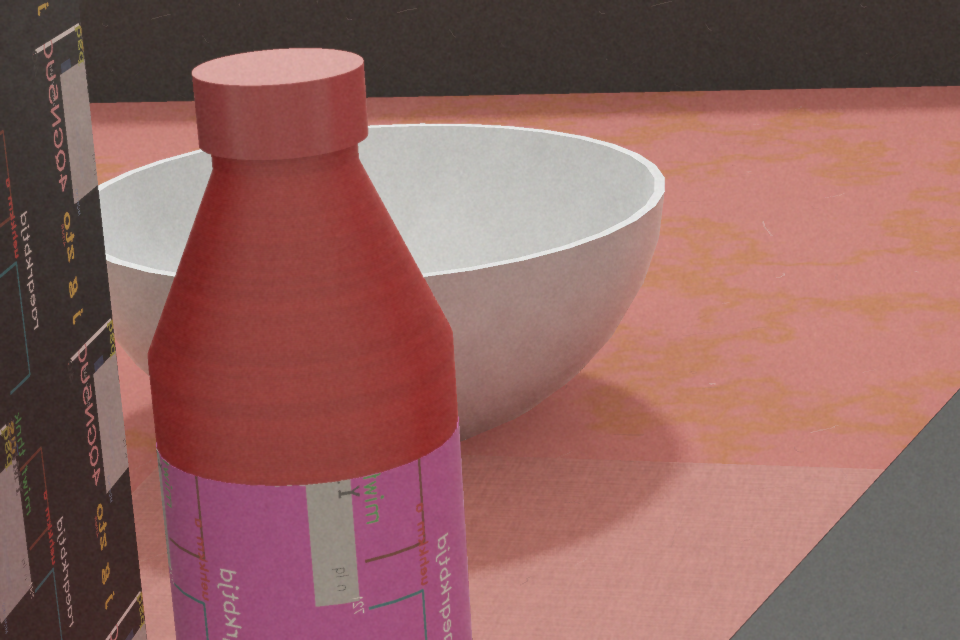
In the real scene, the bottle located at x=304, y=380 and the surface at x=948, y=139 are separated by 0.67 m, point to point.
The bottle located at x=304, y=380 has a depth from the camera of 0.41 m.
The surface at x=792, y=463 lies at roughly 0.68 m from the camera.
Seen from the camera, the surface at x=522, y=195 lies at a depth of 0.78 m.
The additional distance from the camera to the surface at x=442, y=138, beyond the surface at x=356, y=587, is 0.37 m.
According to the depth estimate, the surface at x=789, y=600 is 0.56 m from the camera.
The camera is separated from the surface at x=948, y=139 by 1.02 m.
